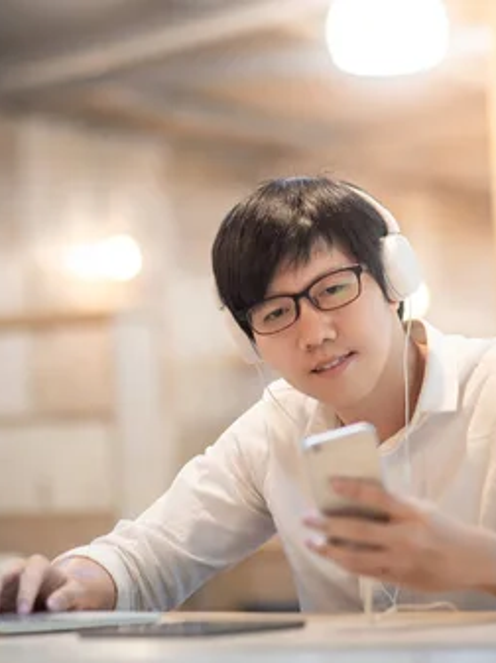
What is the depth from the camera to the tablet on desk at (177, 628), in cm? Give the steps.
Edge pixels: (78, 631), (303, 627)
Real span parallel to the image plane ≈ 24.0 cm
Span in pixels = sqrt((303 - 78)^2 + (631 - 627)^2) = 225 px
Focal length ≈ 1700 px
Depth = focal length * real span / span in pixels = 1700 * 24.0 / 225 = 181.3 cm
